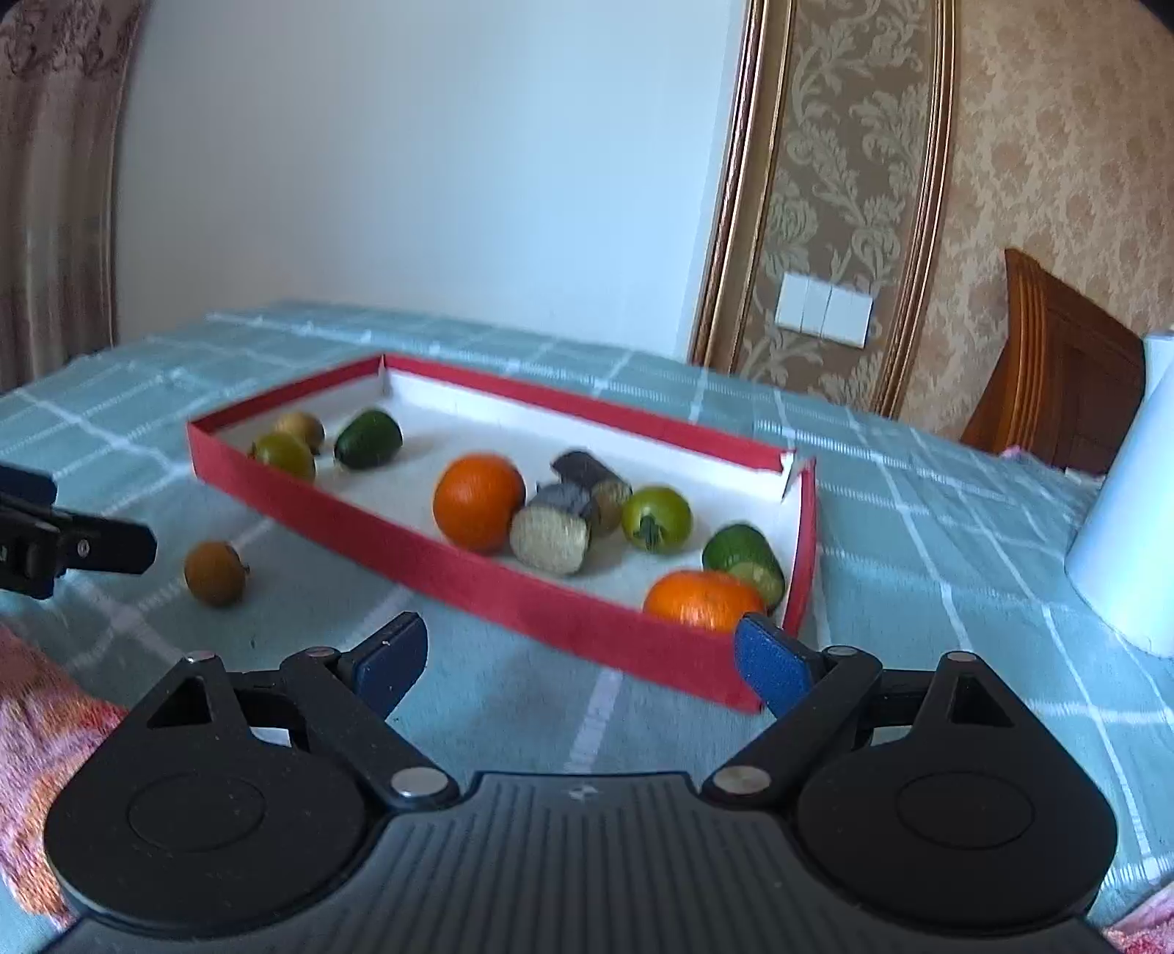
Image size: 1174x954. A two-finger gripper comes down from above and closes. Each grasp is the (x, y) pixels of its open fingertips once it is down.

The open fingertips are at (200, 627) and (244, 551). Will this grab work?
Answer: Yes

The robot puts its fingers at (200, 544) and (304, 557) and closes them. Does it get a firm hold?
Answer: No

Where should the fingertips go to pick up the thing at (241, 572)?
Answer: [[169, 575], [277, 591]]

